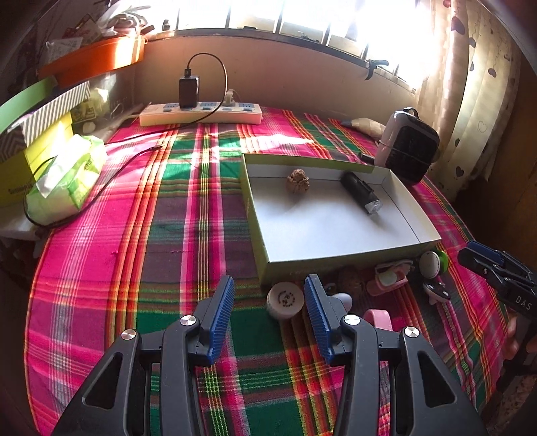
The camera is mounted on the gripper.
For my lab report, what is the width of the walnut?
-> 1.0 inches
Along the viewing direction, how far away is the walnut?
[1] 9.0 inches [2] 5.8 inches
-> 1
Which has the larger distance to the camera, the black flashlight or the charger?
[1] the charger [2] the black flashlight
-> 1
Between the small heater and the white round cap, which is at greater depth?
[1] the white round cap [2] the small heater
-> 2
